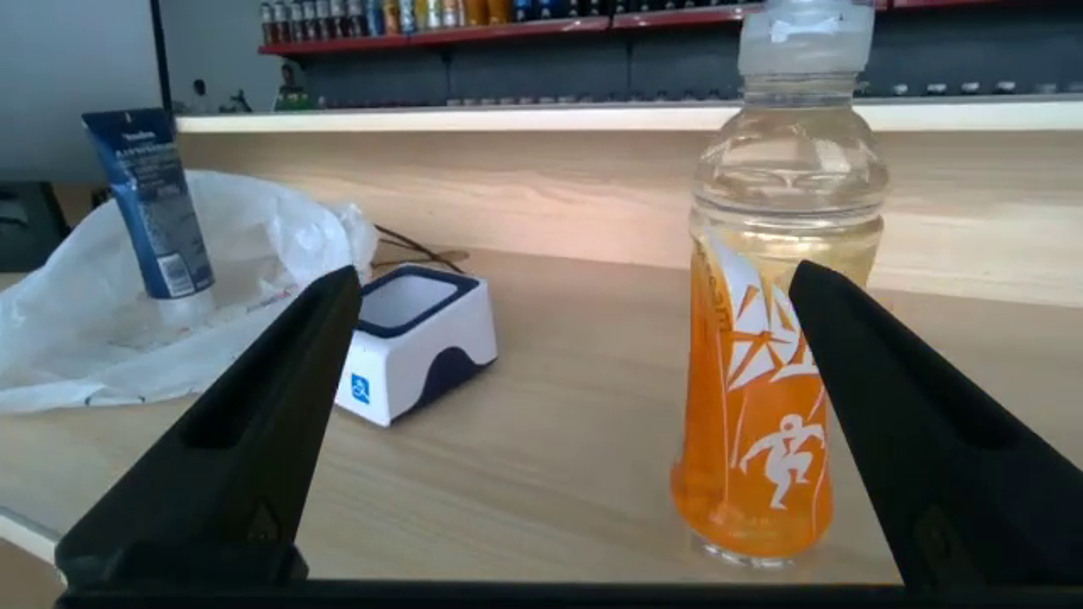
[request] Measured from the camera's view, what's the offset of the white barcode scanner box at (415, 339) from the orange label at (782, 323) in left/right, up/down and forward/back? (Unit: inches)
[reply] left by 6.5 inches, down by 0.6 inches, forward by 6.4 inches
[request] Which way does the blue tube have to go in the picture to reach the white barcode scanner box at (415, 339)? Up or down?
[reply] down
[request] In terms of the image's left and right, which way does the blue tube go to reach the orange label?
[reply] right
